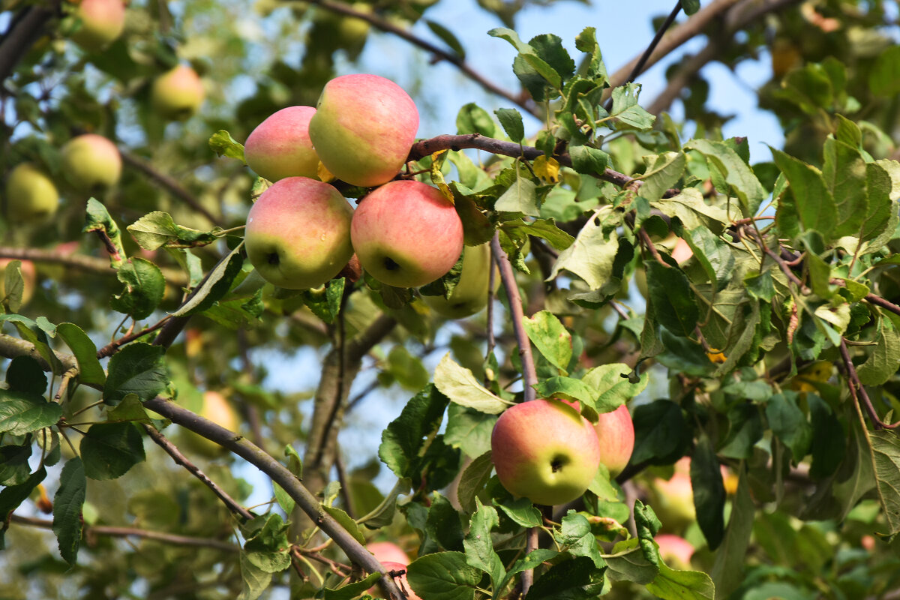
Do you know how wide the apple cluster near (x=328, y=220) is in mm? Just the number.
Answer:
156
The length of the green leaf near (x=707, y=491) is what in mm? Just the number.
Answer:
77
